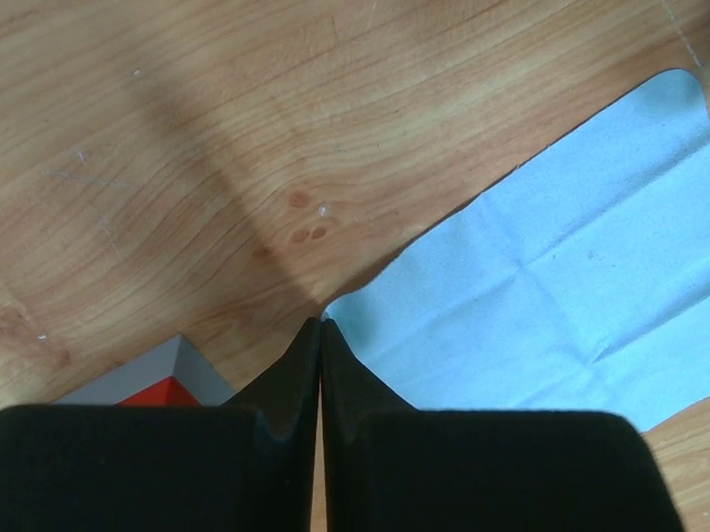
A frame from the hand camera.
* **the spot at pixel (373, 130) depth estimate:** 4.9 inches
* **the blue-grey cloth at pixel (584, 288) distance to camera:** 6.4 inches
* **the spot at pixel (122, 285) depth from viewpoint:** 5.2 inches
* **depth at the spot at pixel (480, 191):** 5.5 inches
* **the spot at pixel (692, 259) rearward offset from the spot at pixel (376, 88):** 1.7 inches
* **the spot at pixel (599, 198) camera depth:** 5.8 inches
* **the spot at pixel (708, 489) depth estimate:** 9.2 inches
